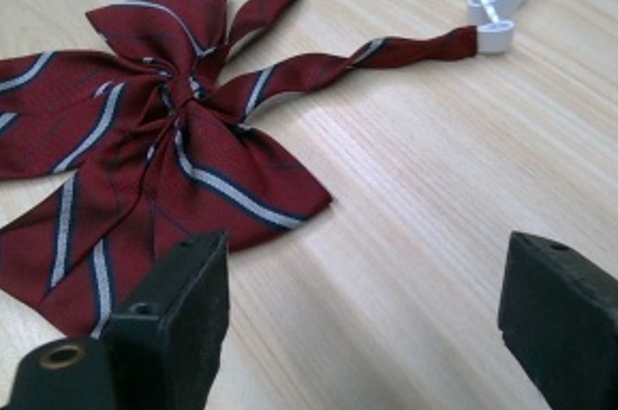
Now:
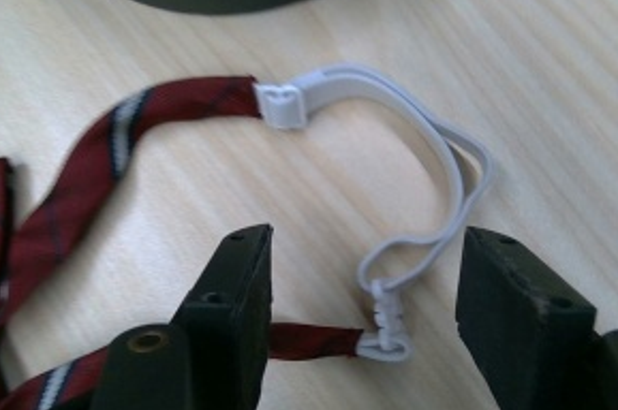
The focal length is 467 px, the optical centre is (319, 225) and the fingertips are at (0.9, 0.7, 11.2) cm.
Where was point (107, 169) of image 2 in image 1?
out of view
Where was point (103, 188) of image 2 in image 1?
out of view
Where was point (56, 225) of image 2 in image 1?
[264, 4]
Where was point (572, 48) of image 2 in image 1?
out of view
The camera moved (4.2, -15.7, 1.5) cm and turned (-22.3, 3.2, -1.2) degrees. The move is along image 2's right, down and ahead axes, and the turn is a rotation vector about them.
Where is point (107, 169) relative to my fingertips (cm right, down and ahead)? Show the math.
In image 1: out of view, so can't triangulate
Depth ~ 12.8 cm
Right of the camera = (x - centre x) * depth / focal length = (107 - 319) * 12.8 / 467 = -5.8 cm
Down from the camera = (y - centre y) * depth / focal length = (169 - 225) * 12.8 / 467 = -1.5 cm
From the fingertips = (right, down, depth) - fingertips = (-5.8, -1.5, 12.8) - (0.9, 0.7, 11.2) = (-6.7, -2.2, 1.6) cm
Between the fingers? no
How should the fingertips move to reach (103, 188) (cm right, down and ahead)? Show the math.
In image 1: out of view, so can't triangulate
Depth ~ 12.8 cm
Right of the camera = (x - centre x) * depth / focal length = (103 - 319) * 12.8 / 467 = -5.9 cm
Down from the camera = (y - centre y) * depth / focal length = (188 - 225) * 12.8 / 467 = -1.0 cm
From the fingertips = (right, down, depth) - fingertips = (-5.9, -1.0, 12.8) - (0.9, 0.7, 11.2) = (-6.8, -1.7, 1.6) cm
Between the fingers? no
